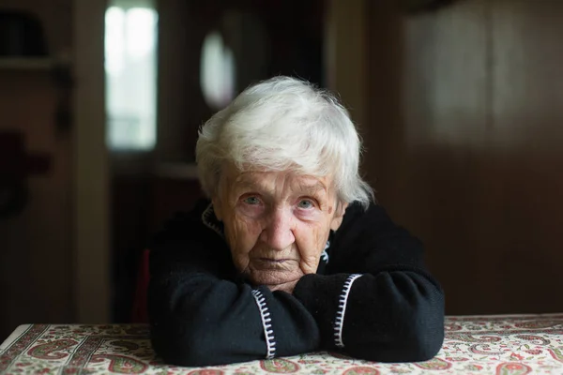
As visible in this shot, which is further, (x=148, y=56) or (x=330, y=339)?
(x=148, y=56)

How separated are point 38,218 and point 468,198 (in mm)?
1853

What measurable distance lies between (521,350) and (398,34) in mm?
1724

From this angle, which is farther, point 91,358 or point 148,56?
point 148,56

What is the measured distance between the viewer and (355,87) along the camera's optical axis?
9.89ft

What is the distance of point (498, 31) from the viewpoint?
1843mm

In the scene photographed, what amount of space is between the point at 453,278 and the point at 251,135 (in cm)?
125

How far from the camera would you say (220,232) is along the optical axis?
1.34 metres

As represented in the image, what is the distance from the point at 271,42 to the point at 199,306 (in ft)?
12.0

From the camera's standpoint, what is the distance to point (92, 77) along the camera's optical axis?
2924 mm

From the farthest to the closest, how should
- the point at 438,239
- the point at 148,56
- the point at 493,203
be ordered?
the point at 148,56, the point at 438,239, the point at 493,203

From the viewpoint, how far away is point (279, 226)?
1151 millimetres

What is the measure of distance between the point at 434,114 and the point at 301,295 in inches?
53.4

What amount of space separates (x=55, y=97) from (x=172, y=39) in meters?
1.79

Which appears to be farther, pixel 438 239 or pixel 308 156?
pixel 438 239

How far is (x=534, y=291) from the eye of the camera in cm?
170

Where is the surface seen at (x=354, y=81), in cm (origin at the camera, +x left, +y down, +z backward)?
(-32, -47, -302)

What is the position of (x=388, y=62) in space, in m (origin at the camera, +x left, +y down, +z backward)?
(-0.43, -0.50, -2.75)

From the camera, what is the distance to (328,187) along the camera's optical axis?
3.97 ft

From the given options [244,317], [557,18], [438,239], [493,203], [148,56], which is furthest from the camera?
[148,56]

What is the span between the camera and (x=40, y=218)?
2.96 m

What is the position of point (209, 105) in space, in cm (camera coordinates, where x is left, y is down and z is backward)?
(49, -56, -467)

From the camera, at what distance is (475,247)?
1.99 metres
